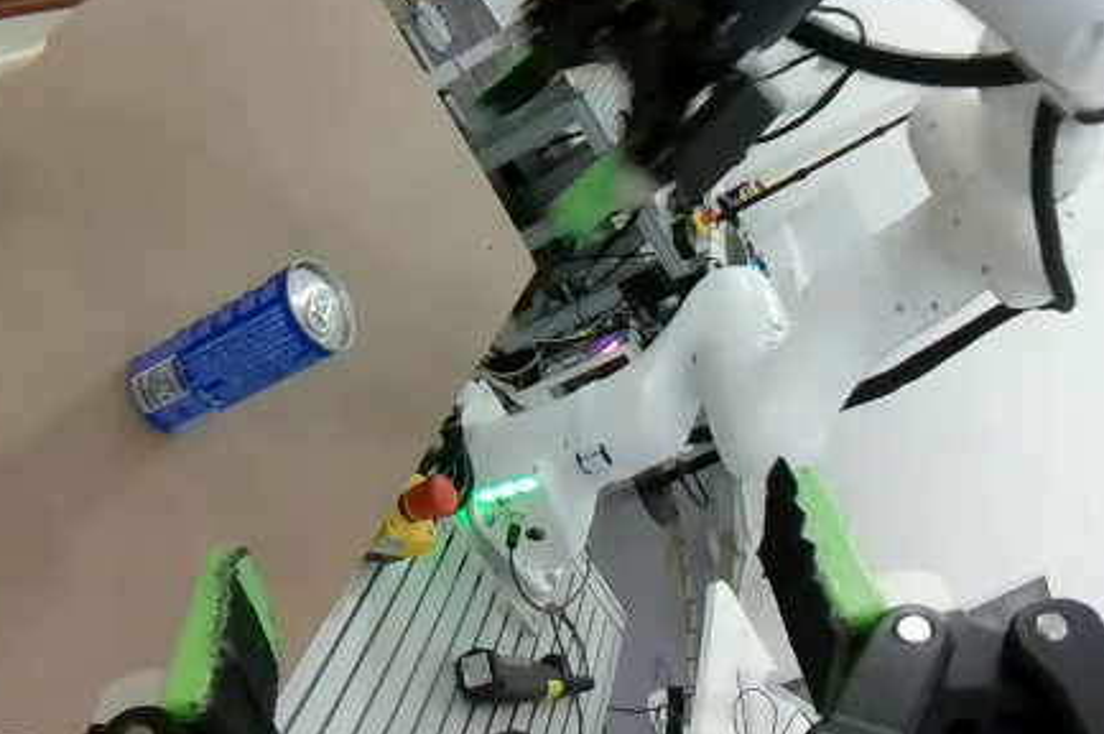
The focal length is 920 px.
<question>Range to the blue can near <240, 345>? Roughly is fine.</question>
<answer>~19 inches</answer>
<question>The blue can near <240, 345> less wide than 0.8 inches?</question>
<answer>no</answer>
